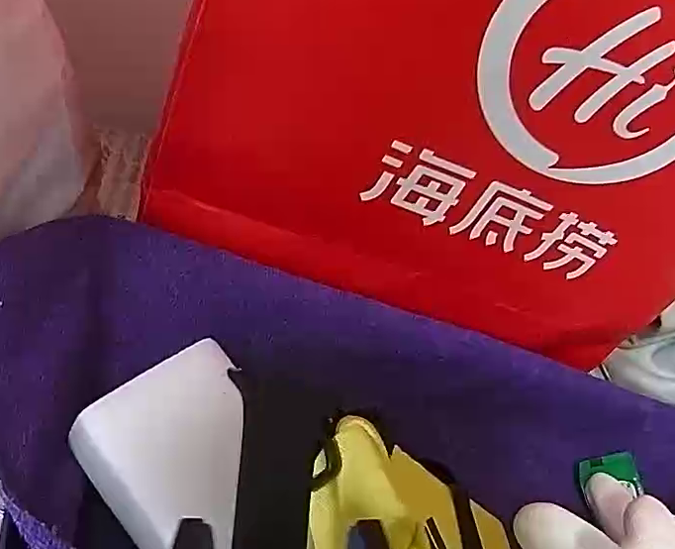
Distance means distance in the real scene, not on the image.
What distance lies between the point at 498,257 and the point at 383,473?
0.106m

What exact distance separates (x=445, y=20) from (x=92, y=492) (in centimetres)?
16.3

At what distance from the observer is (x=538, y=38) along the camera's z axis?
6.03 inches

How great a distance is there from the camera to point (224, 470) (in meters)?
0.154

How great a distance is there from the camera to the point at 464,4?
14.7cm

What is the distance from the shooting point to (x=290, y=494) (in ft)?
0.448

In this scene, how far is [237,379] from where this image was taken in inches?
6.58

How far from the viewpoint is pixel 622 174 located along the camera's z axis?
0.618 ft

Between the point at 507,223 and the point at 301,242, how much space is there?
0.072 meters

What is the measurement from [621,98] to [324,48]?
0.089 meters

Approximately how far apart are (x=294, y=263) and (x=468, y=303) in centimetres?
7.1

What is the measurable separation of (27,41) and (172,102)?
0.158 ft

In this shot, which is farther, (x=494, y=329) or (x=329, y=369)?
(x=494, y=329)

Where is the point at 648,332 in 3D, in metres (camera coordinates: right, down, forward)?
(0.169, 0.025, 0.298)

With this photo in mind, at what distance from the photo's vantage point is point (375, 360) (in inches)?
8.92

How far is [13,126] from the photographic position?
146mm

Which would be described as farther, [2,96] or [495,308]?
[495,308]

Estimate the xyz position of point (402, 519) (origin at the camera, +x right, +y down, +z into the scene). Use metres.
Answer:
(0.016, 0.057, 0.135)

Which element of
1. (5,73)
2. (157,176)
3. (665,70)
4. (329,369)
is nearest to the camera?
(5,73)

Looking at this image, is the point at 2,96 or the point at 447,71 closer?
the point at 2,96

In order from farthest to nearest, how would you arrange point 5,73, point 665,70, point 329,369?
point 329,369 → point 665,70 → point 5,73

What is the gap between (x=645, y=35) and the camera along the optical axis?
149 millimetres

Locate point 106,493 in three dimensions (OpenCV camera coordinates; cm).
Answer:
(-6.3, 5.8, 14.9)
